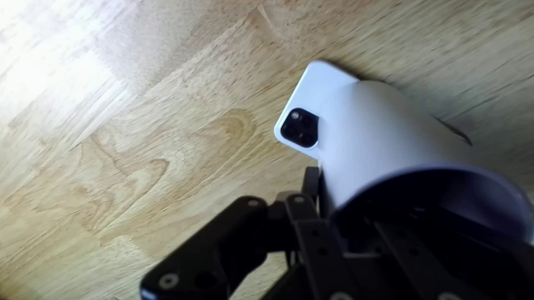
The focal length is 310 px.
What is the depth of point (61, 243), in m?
0.358
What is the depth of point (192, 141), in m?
0.275
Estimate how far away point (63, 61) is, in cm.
25.2
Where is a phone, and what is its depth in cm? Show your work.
Location: (323, 78)
Edge pixels: (292, 147), (336, 66)
Span in pixels = sqrt((336 - 292)^2 + (147 - 66)^2) = 92 px
True span: about 7.3 cm
Distance from the camera = focal length * true span / span in pixels = 310 * 7.3 / 92 = 24.6 cm
